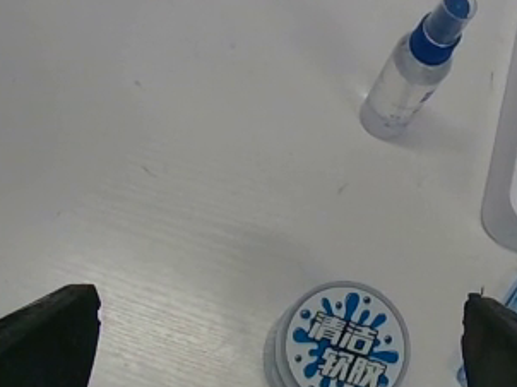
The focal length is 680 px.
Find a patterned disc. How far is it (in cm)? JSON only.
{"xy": [343, 348], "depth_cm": 32.1}
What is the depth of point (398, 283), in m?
0.405
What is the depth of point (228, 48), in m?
0.426
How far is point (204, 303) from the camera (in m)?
0.384
